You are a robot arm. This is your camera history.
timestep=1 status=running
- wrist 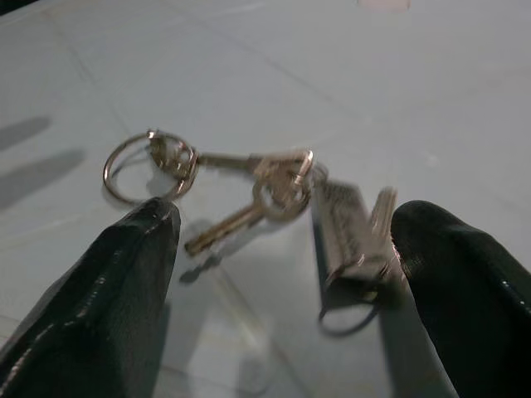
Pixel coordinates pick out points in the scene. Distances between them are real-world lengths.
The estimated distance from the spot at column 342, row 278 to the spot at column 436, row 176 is 6.3 cm.
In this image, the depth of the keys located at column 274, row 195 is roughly 13.2 cm.
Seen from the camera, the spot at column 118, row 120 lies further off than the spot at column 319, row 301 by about 7.3 cm.
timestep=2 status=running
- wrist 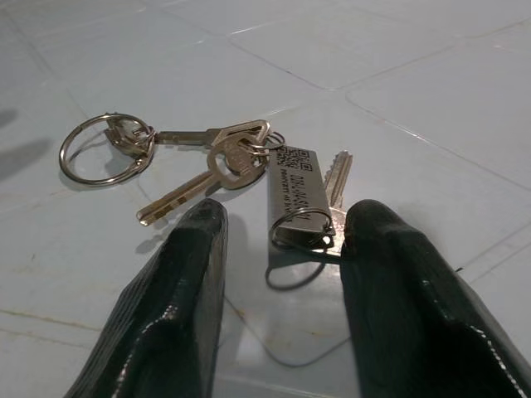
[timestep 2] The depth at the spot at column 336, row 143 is 14.9 cm.
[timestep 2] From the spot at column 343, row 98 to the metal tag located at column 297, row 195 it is 8.8 cm.
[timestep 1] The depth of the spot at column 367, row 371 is 8.8 cm.
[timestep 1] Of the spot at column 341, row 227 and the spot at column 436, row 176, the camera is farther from the spot at column 436, row 176.
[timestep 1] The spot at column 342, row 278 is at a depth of 10.8 cm.
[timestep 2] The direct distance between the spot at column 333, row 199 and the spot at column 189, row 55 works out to 15.5 cm.
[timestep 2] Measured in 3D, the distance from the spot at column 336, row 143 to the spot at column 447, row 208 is 5.2 cm.
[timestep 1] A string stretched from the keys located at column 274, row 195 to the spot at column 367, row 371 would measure 6.8 cm.
